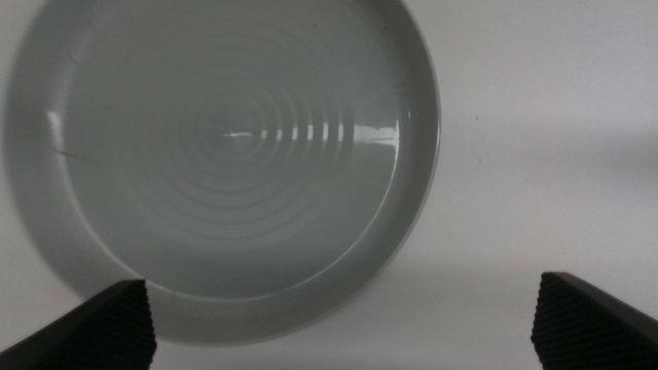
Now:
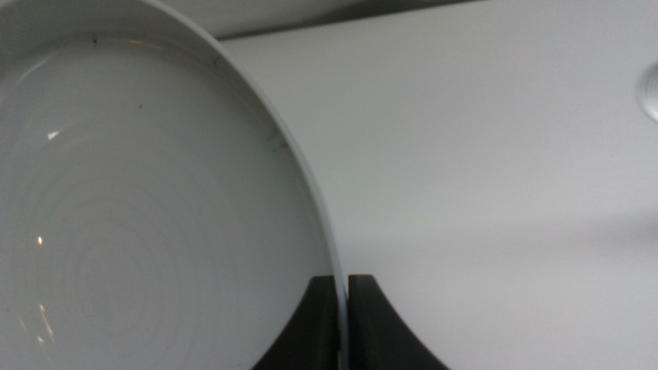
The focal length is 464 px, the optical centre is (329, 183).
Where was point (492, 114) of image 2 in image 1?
out of view
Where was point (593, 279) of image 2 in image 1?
[567, 197]
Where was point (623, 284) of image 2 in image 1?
[605, 209]
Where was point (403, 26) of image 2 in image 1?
out of view
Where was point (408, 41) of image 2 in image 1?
out of view
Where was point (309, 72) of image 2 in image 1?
out of view
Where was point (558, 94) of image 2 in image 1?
out of view
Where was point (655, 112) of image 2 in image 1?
out of view
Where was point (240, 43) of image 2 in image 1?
out of view
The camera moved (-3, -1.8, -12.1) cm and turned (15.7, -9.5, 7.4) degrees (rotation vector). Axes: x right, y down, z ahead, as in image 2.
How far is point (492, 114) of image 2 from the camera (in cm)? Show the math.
In image 1: out of view, so can't triangulate
Estimated depth ≈ 34.8 cm
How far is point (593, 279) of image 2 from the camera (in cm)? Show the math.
In image 1: (567, 197)
Lens distortion: small
Without the rotation = (567, 197) rotated by (-15.7, 9.5, -7.4) degrees = (696, 296)
Shift in x = 696 - 593 = 103 px
Pixels from centre = 696 - 329 = 367 px
Depth = (focal length * move right - pixels from centre * move ahead) / shift = (464 * (-3) - 367 * (-12.1)) / 103 = (-1392 - (-4440.7)) / 103 = 3048.7 / 103 = 29.6 cm
